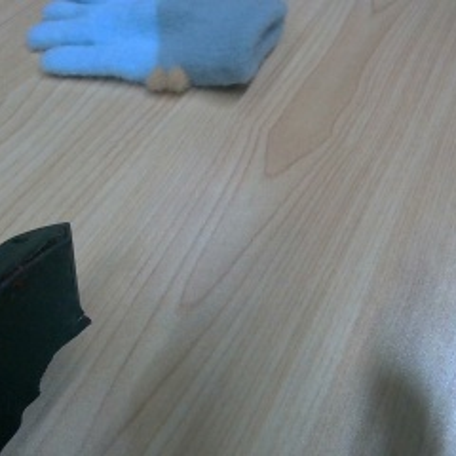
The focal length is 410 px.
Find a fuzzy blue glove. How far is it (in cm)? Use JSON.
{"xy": [171, 44], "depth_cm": 18.5}
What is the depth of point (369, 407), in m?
0.107
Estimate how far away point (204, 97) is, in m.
0.183
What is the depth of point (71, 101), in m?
0.186
